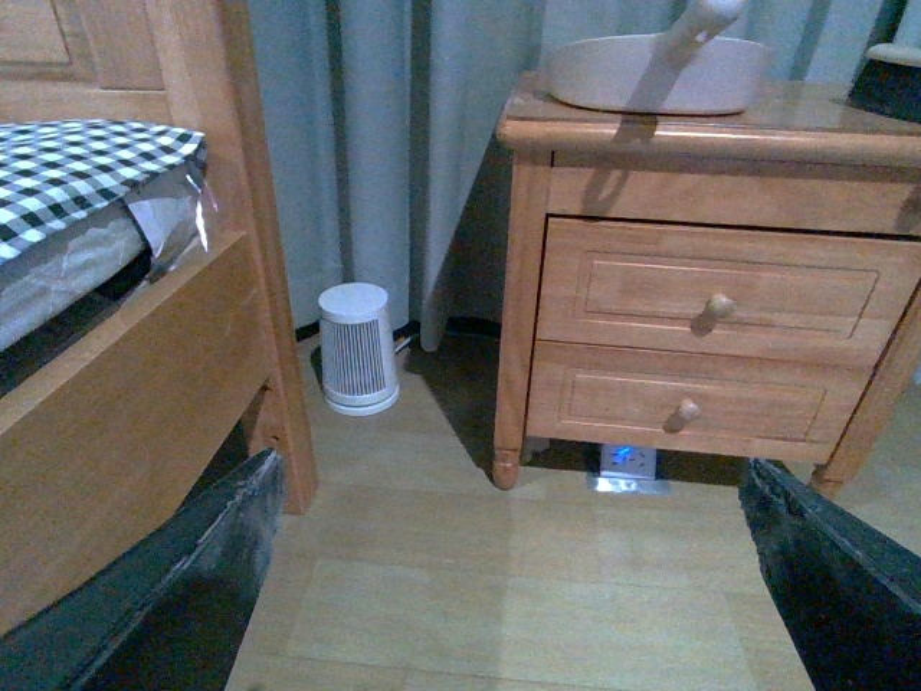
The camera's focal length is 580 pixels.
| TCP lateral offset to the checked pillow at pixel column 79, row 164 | 27 cm to the left |
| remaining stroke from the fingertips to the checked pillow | 32 cm |
